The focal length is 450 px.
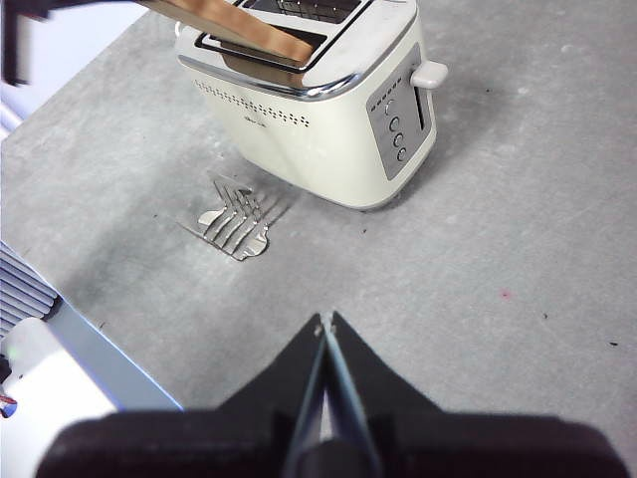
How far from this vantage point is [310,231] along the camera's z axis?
0.514m

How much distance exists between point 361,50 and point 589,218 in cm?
26.1

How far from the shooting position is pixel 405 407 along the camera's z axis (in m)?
0.080

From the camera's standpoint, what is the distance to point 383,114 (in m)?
0.401

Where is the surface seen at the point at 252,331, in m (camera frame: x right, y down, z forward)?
(-0.077, 0.097, 0.466)

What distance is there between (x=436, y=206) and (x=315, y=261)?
14.3 cm

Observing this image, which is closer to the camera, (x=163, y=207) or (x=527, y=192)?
(x=527, y=192)

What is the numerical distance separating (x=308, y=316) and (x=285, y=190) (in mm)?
177

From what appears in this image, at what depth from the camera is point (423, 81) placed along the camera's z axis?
0.396 m

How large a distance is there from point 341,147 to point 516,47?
1.048ft

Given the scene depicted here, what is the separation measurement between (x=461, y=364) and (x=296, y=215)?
0.251 m

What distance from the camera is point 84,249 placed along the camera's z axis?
24.12 inches

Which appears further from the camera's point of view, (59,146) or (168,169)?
(59,146)

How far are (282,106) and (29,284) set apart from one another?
1.544 meters

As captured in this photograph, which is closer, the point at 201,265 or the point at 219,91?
the point at 219,91

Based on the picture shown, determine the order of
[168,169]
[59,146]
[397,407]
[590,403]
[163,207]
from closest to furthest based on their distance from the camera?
1. [397,407]
2. [590,403]
3. [163,207]
4. [168,169]
5. [59,146]

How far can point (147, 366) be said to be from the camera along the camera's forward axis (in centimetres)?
48.0

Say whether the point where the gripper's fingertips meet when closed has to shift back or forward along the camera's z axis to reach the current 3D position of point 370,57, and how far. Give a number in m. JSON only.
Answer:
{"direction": "forward", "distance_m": 0.239}

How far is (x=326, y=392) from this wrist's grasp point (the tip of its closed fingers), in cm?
1.2

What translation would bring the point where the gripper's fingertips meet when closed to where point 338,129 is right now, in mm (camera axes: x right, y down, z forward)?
(10, -123, 267)

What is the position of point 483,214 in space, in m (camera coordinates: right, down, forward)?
(0.159, -0.023, 0.457)

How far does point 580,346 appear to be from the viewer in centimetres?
36.5

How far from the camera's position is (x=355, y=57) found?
36.3 cm

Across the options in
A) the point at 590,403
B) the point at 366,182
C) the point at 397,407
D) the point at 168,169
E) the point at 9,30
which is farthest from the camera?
the point at 168,169

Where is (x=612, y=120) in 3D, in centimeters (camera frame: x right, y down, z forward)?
(29.8, -12.1, 46.9)

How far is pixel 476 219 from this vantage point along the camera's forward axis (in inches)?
17.97

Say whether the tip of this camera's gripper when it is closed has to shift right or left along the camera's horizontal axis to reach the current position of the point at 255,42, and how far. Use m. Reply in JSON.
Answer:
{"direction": "left", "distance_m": 0.058}
